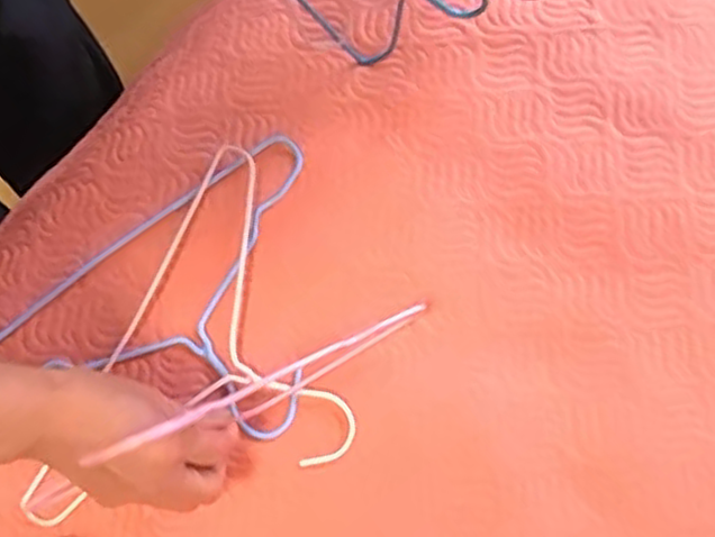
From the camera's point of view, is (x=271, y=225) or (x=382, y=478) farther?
(x=271, y=225)

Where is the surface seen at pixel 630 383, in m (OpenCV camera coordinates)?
(0.188, 0.080, 0.560)

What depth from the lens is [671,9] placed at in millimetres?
620

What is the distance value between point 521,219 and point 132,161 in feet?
0.972

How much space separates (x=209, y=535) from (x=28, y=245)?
25.2cm

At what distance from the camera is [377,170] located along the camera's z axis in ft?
1.972

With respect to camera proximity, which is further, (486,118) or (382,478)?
(486,118)

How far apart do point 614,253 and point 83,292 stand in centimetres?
38.5

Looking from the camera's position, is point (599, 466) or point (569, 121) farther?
point (569, 121)

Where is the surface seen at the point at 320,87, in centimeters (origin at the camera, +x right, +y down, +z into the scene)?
(-2.9, -14.2, 62.1)

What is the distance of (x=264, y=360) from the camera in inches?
21.77

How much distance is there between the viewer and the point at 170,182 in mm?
594

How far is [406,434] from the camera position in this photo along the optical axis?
1.790 ft

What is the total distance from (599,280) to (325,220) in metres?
0.202

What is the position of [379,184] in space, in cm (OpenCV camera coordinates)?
(1.6, -6.3, 59.8)

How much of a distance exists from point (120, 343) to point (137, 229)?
0.087 m

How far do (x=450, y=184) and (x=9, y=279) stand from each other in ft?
1.092

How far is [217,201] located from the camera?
1.929 feet

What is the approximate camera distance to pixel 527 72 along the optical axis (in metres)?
0.615

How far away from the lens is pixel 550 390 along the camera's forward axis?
560 millimetres

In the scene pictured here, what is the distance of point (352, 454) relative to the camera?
21.20 inches
